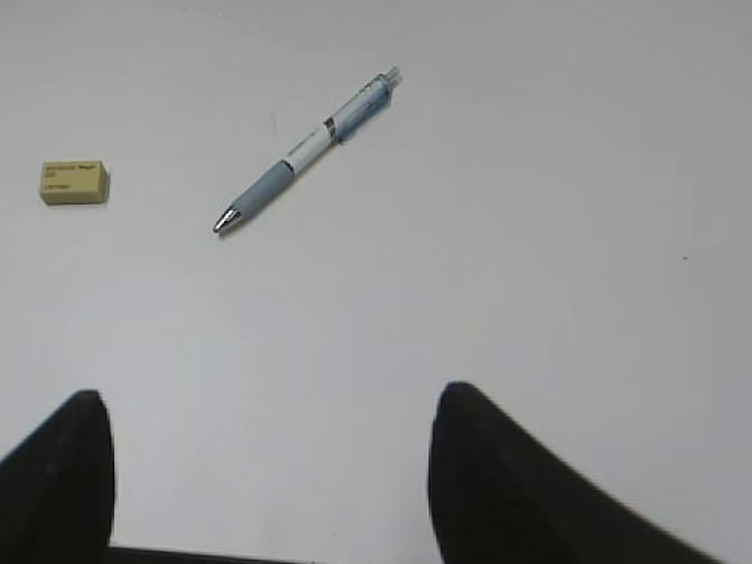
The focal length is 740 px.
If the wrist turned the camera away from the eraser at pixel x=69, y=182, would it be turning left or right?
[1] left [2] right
2
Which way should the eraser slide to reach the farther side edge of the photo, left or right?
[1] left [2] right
2
